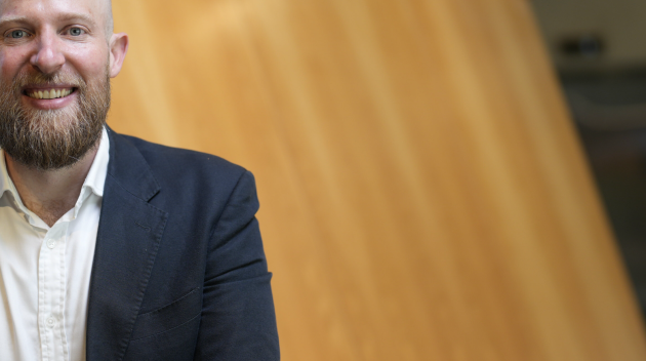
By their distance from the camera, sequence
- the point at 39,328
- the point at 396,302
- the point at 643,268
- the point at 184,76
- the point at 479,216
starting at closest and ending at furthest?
1. the point at 39,328
2. the point at 184,76
3. the point at 396,302
4. the point at 479,216
5. the point at 643,268

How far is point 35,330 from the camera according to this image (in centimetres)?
174

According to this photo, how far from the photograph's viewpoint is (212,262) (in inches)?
69.8

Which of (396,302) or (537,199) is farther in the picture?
(537,199)

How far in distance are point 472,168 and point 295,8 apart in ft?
3.33

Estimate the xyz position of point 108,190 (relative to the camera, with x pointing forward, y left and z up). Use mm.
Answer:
(1774, 346, -15)

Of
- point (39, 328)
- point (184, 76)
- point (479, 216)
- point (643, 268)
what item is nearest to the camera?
point (39, 328)

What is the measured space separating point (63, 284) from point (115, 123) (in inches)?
31.6

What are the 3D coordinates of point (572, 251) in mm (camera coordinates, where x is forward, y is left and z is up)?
(4360, -961, -277)

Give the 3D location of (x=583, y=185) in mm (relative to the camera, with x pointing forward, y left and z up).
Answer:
(4664, -1071, -21)

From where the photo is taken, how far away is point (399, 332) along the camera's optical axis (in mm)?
3259

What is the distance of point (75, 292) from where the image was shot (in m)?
1.75

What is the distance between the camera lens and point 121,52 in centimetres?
197

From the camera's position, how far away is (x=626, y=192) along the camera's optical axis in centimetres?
588

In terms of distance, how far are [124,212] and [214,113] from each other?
108 centimetres

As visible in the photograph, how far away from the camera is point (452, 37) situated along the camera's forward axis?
411 cm

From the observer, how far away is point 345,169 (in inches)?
128

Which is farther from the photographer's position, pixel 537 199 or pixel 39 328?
pixel 537 199

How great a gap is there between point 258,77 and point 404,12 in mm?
989

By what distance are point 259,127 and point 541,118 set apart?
1924mm

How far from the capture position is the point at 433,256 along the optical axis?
3554mm

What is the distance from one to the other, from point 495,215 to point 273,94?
1233 mm

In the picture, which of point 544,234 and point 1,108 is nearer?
point 1,108
